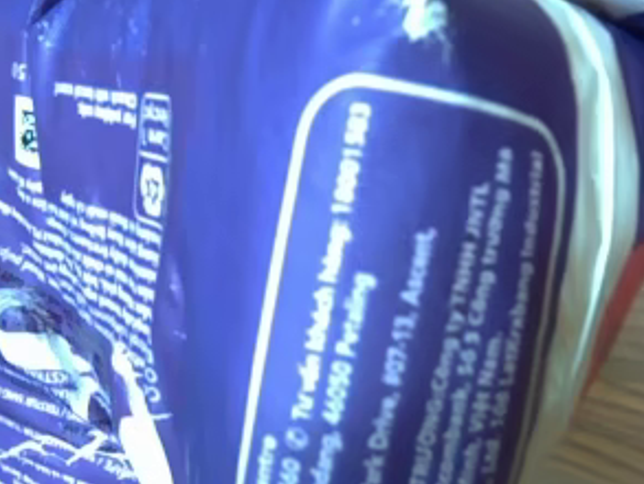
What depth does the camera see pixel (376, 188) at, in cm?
It's about 5.6 cm away.
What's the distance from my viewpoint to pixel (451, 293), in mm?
Maybe 57 mm.
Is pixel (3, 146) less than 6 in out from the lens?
yes
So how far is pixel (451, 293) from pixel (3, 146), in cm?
Around 8.1 cm, point to point.
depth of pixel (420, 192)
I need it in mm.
Estimated at 56 mm.
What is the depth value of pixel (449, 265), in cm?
It's roughly 5.6 cm from the lens.
